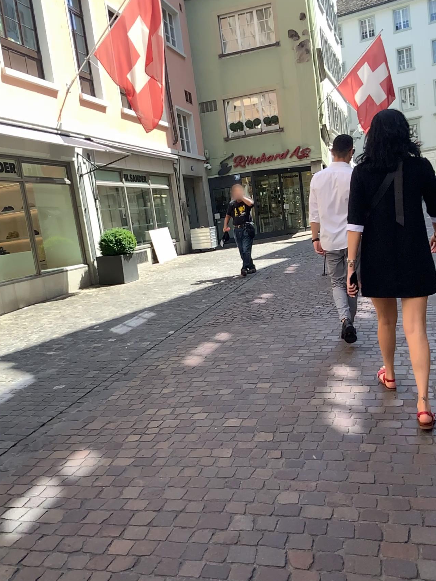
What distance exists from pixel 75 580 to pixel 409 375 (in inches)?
95.1

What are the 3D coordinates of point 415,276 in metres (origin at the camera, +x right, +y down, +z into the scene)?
(1.07, -0.08, 2.95)

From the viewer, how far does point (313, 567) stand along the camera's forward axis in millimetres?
1902

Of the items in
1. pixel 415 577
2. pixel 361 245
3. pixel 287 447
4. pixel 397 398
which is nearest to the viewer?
pixel 415 577

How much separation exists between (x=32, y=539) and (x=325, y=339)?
3201mm

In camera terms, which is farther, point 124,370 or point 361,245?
point 124,370

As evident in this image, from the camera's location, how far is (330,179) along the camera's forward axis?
4.51 m

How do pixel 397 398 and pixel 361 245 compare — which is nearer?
pixel 361 245

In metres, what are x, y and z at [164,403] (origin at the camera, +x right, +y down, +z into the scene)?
(-0.37, 0.79, 3.80)

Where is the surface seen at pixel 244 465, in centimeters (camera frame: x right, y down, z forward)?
(13, 88, 273)

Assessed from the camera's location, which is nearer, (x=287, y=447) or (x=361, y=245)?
(x=287, y=447)

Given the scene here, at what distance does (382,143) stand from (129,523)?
7.42ft

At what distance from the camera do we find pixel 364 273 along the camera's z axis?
3.11 meters

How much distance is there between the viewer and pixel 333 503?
2295mm

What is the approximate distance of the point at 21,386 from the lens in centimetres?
470

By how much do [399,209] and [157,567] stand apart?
6.97 ft

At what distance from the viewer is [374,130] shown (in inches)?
116

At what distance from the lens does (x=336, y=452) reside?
276 centimetres

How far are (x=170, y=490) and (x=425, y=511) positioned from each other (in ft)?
3.73

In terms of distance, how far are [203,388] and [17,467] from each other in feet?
4.66

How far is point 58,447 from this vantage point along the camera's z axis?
330 cm

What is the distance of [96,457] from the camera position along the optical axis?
3070 mm

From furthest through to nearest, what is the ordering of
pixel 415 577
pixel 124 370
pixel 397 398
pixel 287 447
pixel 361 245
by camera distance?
pixel 124 370
pixel 397 398
pixel 361 245
pixel 287 447
pixel 415 577
